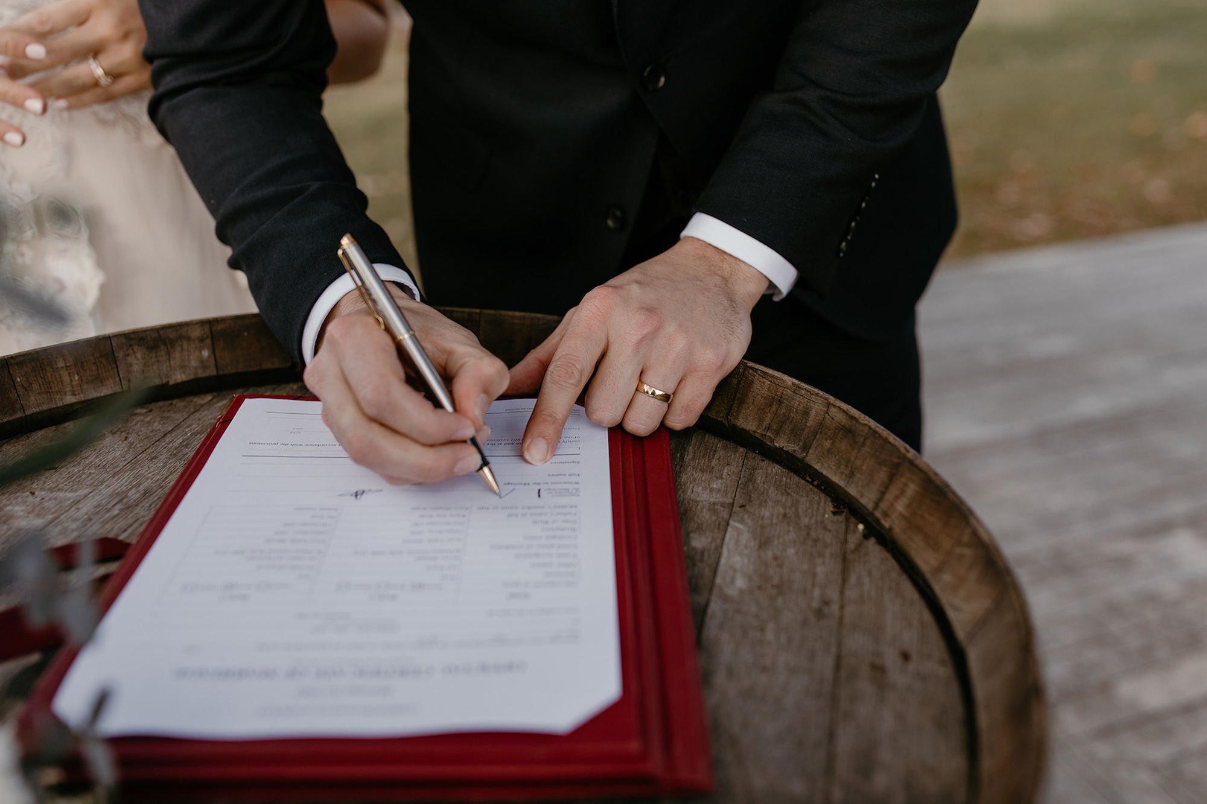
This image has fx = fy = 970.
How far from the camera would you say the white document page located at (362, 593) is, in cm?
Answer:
Approx. 36.5 centimetres
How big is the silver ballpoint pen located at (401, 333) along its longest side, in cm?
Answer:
Approx. 13.3 centimetres
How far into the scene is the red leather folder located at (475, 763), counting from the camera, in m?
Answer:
Approx. 0.311 metres
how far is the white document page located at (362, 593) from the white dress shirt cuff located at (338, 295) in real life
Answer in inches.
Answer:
Approx. 7.3 inches
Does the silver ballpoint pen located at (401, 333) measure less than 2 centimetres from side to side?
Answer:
Yes
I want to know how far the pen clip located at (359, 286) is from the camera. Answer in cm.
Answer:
Approx. 44.4 centimetres
